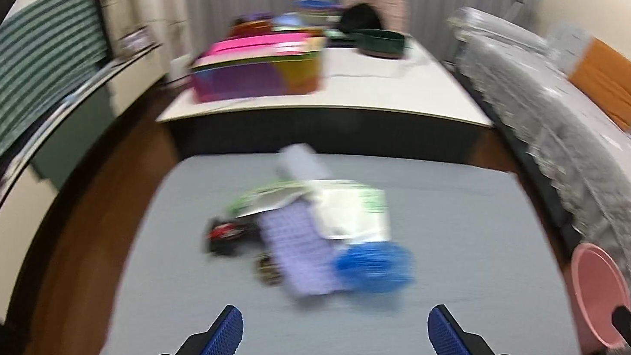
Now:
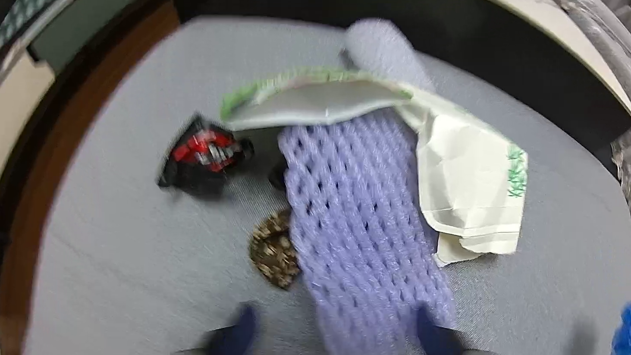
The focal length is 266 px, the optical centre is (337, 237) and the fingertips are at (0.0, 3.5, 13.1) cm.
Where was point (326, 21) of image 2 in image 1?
[268, 150]
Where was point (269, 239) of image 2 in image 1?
[260, 264]
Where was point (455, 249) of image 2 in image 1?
[349, 244]
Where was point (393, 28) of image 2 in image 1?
[303, 147]
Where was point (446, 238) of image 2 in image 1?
[342, 240]
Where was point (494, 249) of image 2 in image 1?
[372, 240]
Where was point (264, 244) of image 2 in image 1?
[259, 267]
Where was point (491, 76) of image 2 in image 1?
[371, 150]
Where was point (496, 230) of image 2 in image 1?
[369, 231]
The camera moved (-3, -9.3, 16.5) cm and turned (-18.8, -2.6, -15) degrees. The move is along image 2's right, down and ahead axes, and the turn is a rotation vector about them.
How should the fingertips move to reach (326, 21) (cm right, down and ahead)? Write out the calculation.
In image 1: (268, 150)
Lens distortion: too large to triangulate
Estimated depth ≈ 20.2 cm
Right of the camera ≈ -1.0 cm
Down from the camera ≈ -21.7 cm
Offset = (right, down, depth) − fingertips = (-1.0, -21.7, 20.2) − (0.0, 3.5, 13.1) = (-1.0, -25.2, 7.1) cm
Between the fingers? no
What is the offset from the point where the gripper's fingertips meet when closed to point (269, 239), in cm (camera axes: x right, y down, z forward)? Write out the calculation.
In image 1: (260, 264)
Lens distortion: small
Without the rotation = (260, 264) rotated by (18.8, 2.6, 15) degrees = (278, 157)
Shift in y = 157 − 239 = -82 px
Pixels from centre = 157 − 237 = -80 px
Depth = (focal length × move down − pixels from centre × move ahead) ÷ shift = (266 × (-9.3) − (-80) × 16.5) ÷ (-82) = (-2473.8 − (-1320)) ÷ (-82) = -1153.8 ÷ (-82) = 14.1 cm
Right of the camera = (x − centre x) × depth ÷ focal length = (269 − 337) × 14.1 ÷ 266 = -3.6 cm
Down from the camera = (y − centre y) × depth ÷ focal length = (239 − 237) × 14.1 ÷ 266 = 0.1 cm
Offset = (right, down, depth) − fingertips = (-3.6, 0.1, 14.1) − (0.0, 3.5, 13.1) = (-3.6, -3.4, 1.0) cm
Between the fingers? no
